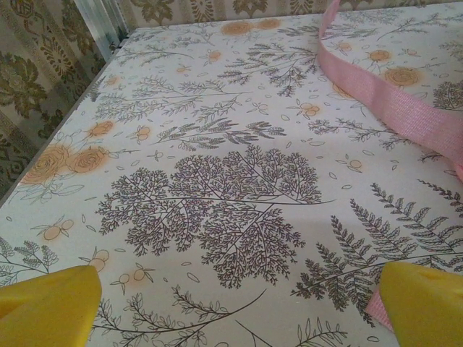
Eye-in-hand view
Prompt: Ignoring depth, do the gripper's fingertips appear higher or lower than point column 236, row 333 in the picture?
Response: higher

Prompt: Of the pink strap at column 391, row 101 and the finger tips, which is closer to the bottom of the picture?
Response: the finger tips

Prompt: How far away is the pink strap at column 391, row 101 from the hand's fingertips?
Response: 188 mm

